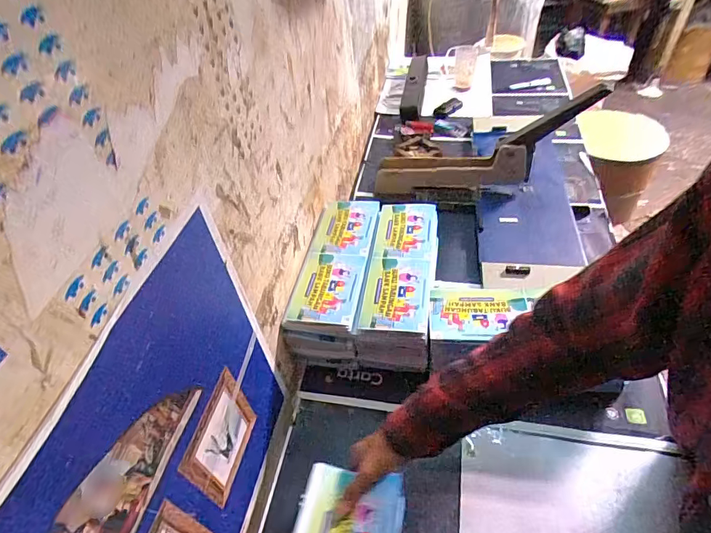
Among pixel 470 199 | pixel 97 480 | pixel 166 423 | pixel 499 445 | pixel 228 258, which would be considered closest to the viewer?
pixel 97 480

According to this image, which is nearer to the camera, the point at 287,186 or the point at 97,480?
the point at 97,480

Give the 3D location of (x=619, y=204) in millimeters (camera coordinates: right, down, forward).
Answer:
(1052, -249, 1684)

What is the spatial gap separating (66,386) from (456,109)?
137.1cm

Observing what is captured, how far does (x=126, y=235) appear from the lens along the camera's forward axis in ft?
1.109

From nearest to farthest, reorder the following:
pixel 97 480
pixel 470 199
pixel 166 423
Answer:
pixel 97 480
pixel 166 423
pixel 470 199

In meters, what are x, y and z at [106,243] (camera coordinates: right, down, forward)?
(-0.188, -0.017, 0.318)

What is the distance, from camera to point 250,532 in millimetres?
607

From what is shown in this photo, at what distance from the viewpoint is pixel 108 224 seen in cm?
31.9

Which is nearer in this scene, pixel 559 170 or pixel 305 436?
pixel 305 436

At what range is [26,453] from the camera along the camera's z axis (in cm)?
26.9

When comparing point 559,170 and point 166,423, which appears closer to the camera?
point 166,423

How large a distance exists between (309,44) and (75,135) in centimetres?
51.5

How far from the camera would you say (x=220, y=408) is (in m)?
0.518

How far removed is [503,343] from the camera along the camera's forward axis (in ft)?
1.599

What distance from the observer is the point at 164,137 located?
373 millimetres

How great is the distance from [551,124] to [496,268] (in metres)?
0.358

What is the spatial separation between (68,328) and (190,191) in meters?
0.176

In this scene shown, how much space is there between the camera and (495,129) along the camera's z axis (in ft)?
4.214

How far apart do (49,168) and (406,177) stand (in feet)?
2.869

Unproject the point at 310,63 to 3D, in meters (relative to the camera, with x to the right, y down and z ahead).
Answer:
(-0.076, -0.347, 0.720)

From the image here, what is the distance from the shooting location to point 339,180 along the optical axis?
3.396 ft

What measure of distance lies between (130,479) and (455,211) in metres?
0.885
